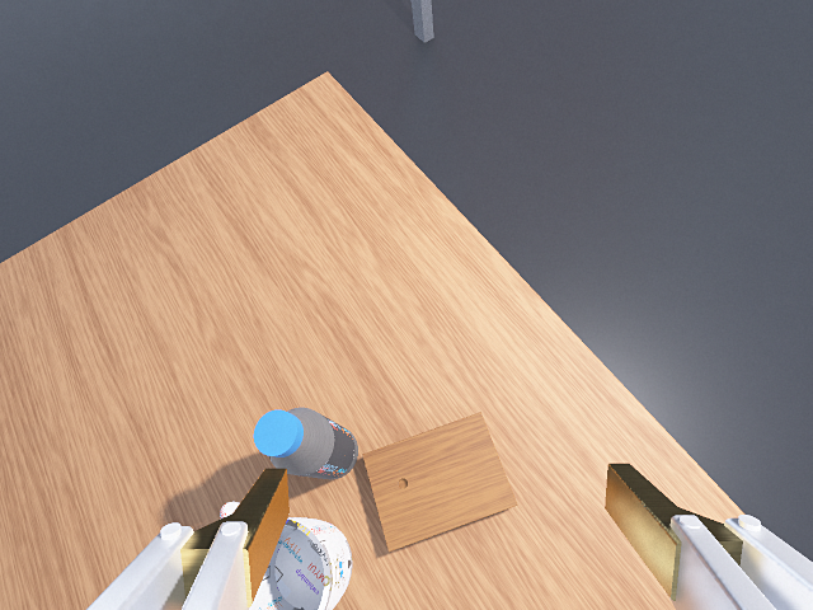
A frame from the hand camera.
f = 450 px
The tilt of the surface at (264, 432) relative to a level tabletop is 0 deg.
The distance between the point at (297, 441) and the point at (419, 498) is 14 centimetres.
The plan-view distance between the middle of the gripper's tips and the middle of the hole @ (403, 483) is 5 centimetres.
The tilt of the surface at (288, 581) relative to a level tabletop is 0 deg.
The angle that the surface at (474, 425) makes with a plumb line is 90 deg.
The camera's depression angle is 66 deg.
